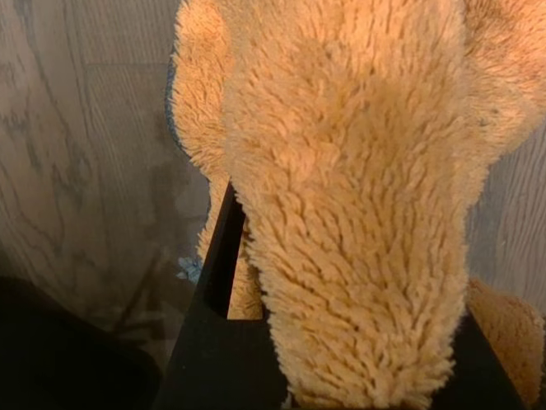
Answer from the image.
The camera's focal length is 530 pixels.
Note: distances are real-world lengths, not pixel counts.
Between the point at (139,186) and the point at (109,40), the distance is 5.4 in.
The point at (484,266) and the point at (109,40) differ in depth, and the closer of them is the point at (109,40).
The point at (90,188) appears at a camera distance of 19.9 in.
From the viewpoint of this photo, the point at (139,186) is 19.8 in away.
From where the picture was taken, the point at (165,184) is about 19.8 in away.
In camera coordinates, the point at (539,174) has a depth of 19.2 in.
